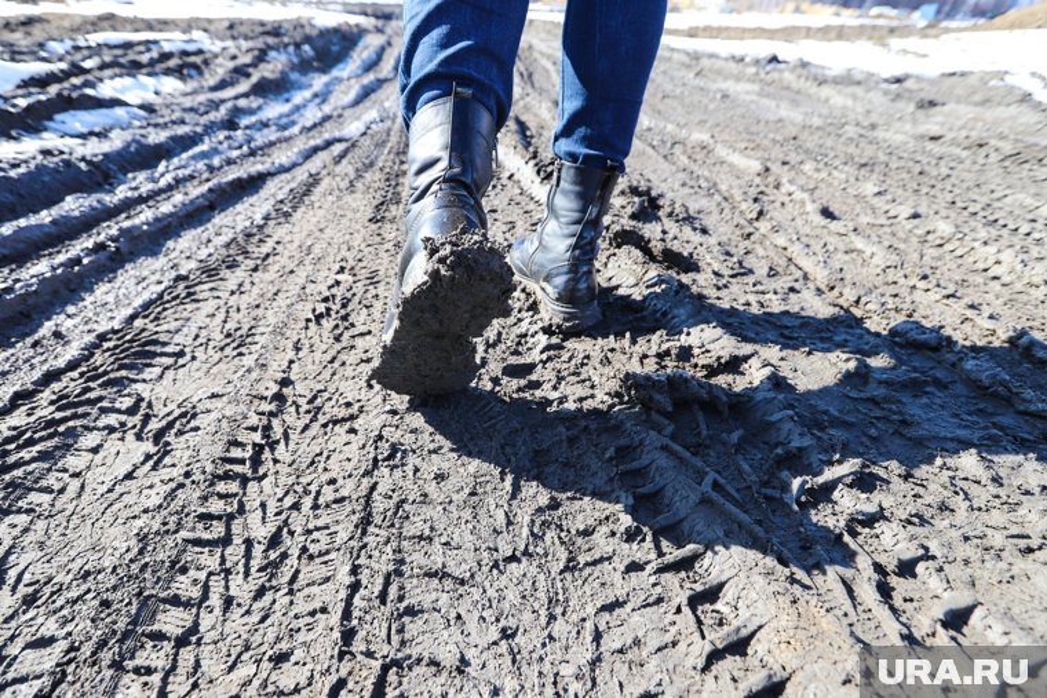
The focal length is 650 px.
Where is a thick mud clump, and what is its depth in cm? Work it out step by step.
Location: (445, 317)
Endpoints: (402, 393), (486, 240)
Span in the image = √((486 - 402)² + (393 - 240)²) = 175 px
Physical span ≈ 15.8 cm
Distance = focal length × physical span / span in the image = 650 × 15.8 / 175 = 58.7 cm
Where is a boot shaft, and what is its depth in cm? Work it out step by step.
Location: (451, 147)
Endpoints: (409, 205), (470, 91)
Span in the image = √((470 - 409)² + (205 - 91)²) = 129 px
Physical span ≈ 12.8 cm
Distance = focal length × physical span / span in the image = 650 × 12.8 / 129 = 64.5 cm
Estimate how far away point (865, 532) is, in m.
0.60
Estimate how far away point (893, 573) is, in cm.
56.3
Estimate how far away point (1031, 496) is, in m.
0.63
